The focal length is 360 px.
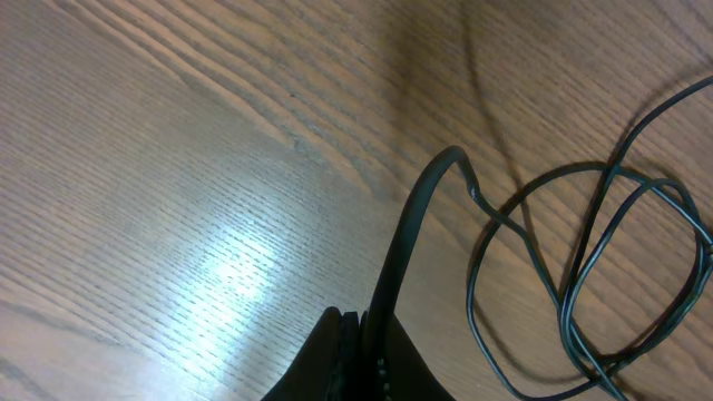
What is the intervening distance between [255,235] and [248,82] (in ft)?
0.33

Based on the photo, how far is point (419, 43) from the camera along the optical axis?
8.91 inches

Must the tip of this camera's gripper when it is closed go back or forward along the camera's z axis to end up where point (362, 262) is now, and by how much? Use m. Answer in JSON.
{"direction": "forward", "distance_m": 0.156}

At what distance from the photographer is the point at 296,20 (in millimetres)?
221

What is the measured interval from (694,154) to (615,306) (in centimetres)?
12.0

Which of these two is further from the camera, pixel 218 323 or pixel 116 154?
pixel 218 323

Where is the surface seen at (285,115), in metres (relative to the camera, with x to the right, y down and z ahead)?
(-0.047, -0.055, 0.231)

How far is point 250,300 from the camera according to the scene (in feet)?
0.83

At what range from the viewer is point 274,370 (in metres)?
0.26

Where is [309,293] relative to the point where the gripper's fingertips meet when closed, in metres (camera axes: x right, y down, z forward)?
(-0.034, 0.031, 0.158)

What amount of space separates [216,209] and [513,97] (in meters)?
0.21

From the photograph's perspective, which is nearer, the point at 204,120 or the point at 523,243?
the point at 204,120

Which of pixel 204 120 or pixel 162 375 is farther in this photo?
pixel 162 375

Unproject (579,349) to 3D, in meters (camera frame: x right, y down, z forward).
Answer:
(0.166, 0.112, 0.270)

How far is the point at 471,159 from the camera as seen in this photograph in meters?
0.24

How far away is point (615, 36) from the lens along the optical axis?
230 millimetres

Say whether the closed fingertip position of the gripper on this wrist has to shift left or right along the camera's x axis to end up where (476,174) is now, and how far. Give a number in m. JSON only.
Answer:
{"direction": "right", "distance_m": 0.079}

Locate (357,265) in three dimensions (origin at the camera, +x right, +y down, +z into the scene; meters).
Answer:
(-0.002, 0.045, 0.251)

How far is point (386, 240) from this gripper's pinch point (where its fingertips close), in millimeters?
155

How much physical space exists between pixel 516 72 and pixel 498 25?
0.03 m

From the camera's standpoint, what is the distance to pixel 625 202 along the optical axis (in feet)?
0.82

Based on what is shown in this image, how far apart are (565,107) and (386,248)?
0.15m

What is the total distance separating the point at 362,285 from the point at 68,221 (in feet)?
0.66

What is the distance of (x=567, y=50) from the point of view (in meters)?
0.23

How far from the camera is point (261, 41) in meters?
0.22
